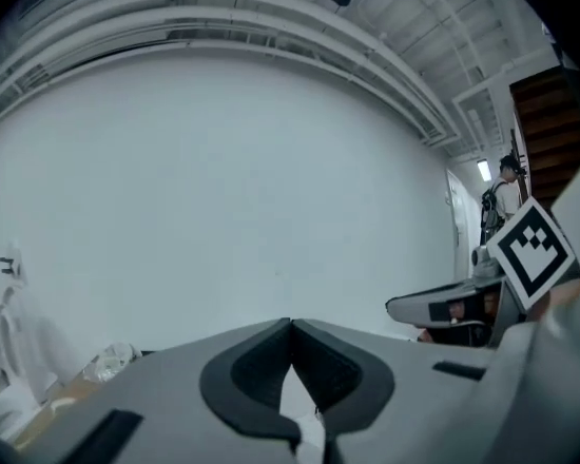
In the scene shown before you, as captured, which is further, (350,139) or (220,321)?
(350,139)

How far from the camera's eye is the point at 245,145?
0.77 metres

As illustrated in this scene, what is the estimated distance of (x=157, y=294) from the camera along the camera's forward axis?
0.53 m

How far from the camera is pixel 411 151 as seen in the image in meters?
1.49

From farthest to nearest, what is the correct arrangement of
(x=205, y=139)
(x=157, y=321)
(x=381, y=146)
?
(x=381, y=146), (x=205, y=139), (x=157, y=321)

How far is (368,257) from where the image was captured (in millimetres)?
974

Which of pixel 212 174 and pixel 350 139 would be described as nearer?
pixel 212 174

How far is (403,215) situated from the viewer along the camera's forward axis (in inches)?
47.39

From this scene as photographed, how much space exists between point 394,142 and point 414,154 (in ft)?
1.44

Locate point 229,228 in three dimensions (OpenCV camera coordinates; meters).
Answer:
(-0.272, -0.019, 0.690)

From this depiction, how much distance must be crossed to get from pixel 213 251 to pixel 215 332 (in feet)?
1.21

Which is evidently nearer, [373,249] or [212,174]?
[212,174]

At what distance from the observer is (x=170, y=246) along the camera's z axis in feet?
1.92

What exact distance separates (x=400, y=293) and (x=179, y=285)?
4.831ft

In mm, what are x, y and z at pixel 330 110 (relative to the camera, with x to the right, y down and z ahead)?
(310, -948, 1058)

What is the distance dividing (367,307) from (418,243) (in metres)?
0.87

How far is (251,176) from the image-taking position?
2.496 feet

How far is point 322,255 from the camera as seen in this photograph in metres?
0.84

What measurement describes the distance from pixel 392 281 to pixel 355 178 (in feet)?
2.65

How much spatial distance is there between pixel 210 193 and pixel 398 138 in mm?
1880

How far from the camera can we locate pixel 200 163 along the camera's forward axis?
67.6cm

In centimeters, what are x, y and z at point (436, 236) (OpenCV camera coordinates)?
(168.6, 2.7, 145.8)

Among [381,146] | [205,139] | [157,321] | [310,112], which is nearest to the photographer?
[157,321]
